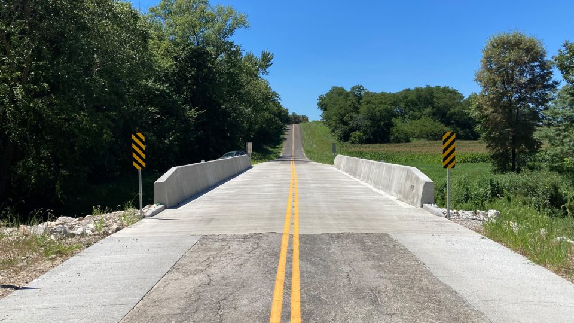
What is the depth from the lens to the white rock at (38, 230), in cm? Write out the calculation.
Edges: (31, 229), (46, 229)
True size across the line of sight ~ 32.5 cm
Size in pixels = 46 - 31 = 15 px
Focal length ~ 430 px
Distance from the camera = focal length * true size / size in pixels = 430 * 32.5 / 15 = 931.7 cm
